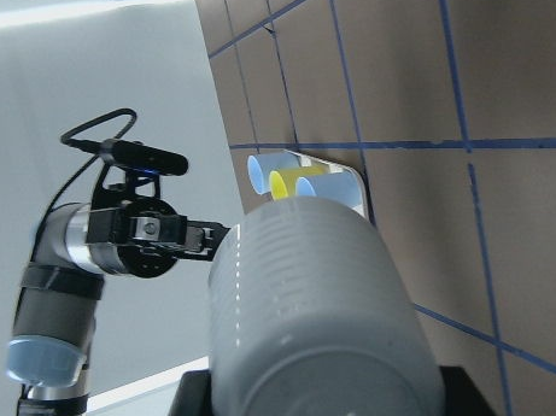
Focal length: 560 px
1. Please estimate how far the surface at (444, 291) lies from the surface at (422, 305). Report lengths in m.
0.070 meters.
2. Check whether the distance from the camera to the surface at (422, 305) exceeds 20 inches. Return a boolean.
True
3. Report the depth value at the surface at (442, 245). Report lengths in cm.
71.2 centimeters.
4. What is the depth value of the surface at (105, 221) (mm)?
496 millimeters.
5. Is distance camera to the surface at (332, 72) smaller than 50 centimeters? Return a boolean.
False
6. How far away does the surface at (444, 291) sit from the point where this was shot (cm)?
73.4 centimeters.
